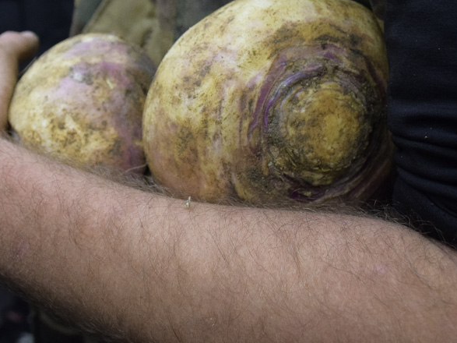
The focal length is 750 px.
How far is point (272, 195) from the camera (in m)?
0.383
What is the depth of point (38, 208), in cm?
37.6
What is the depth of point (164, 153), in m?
0.402
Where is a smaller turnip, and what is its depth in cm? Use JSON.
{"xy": [85, 103], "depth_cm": 44.8}
